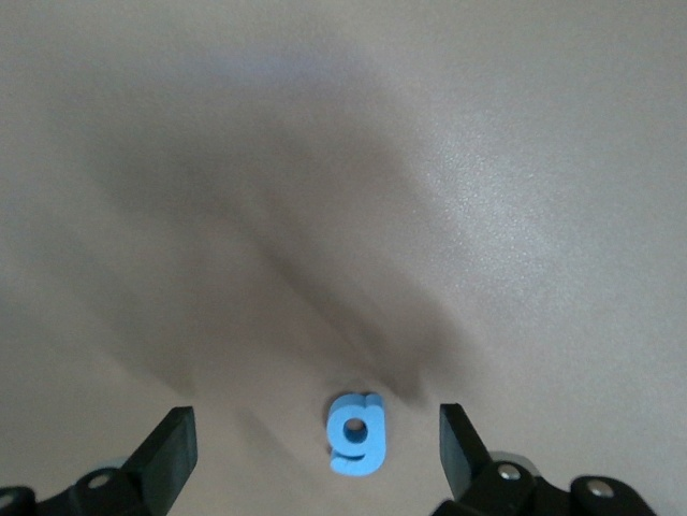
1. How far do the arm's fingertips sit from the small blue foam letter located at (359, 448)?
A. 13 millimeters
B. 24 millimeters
B. 24 millimeters
